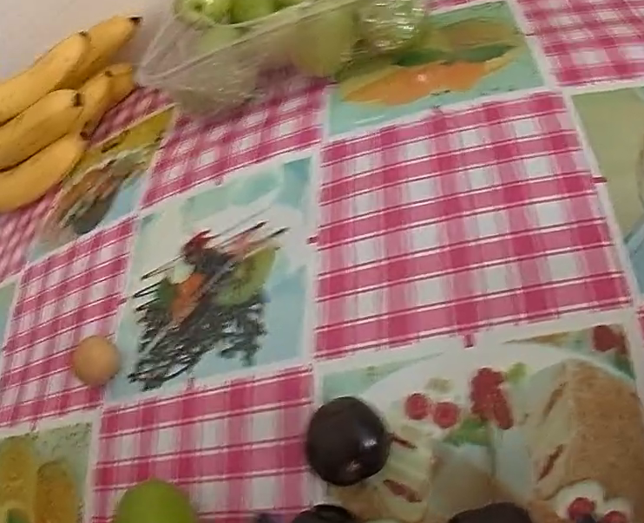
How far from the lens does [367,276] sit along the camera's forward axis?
22.3 centimetres

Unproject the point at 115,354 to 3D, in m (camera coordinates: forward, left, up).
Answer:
(0.255, 0.106, -0.042)

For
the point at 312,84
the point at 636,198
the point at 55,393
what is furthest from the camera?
the point at 312,84

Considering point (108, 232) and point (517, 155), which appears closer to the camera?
point (517, 155)

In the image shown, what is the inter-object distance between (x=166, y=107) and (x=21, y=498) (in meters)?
0.295

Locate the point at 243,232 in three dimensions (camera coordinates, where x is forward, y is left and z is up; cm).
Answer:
(27.0, 4.0, 1.6)

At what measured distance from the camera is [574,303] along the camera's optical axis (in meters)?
0.176

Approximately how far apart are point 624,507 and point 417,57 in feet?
0.862

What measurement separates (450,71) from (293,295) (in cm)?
15.0

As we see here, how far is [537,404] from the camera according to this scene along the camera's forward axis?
16.2 centimetres

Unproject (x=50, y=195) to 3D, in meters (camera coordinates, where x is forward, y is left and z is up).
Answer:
(0.422, 0.237, 0.068)

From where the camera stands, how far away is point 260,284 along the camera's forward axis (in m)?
0.245

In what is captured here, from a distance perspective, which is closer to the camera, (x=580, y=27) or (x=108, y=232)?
(x=580, y=27)

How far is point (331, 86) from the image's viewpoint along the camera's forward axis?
0.309m

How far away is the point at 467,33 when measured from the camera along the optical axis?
0.978 ft

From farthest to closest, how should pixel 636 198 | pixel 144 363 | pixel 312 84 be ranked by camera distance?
pixel 312 84 → pixel 144 363 → pixel 636 198

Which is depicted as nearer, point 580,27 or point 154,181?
point 580,27

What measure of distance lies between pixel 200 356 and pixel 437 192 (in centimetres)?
12.8

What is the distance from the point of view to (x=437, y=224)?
22.2cm

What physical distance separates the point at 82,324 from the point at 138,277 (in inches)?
1.85

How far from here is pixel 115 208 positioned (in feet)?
1.118

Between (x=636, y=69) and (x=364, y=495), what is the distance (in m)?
0.241

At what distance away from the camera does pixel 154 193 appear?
327 mm
